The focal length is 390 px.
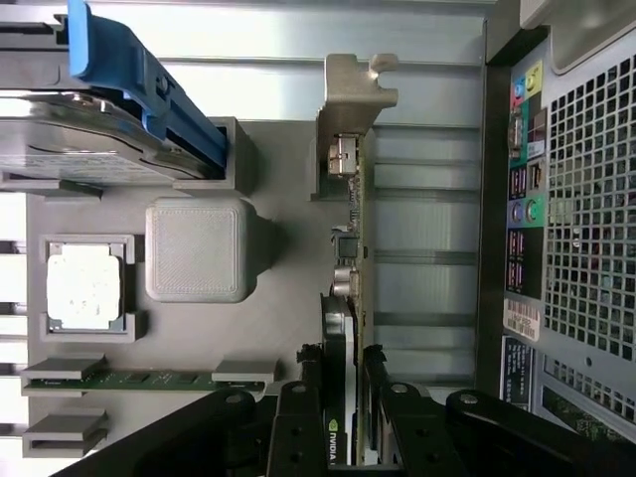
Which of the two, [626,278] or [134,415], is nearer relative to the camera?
[626,278]

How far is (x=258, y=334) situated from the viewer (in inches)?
9.80

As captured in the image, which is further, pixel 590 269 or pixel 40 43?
pixel 590 269

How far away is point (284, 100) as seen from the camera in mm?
251

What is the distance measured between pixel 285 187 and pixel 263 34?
3.95 inches

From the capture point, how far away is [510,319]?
0.227m

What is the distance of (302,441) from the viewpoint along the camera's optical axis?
3.20 inches

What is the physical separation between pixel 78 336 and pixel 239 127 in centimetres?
15.9

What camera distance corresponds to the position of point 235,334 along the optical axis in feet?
0.816

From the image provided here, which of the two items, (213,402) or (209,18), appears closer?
(213,402)

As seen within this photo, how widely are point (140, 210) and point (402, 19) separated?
207 millimetres

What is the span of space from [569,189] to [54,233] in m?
0.292

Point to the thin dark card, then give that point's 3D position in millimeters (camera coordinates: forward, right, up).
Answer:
(349,239), at (160, 13, 1)

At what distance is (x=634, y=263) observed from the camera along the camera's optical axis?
0.139 metres

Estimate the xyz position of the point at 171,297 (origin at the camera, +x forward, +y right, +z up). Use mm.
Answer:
(106, -39, -15)

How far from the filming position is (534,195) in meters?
0.204

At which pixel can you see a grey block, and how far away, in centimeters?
(197, 249), 10.4 centimeters

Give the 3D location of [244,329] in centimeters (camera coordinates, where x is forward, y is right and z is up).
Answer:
(24.9, -4.6, -5.5)

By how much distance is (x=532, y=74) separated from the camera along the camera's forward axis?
0.685ft
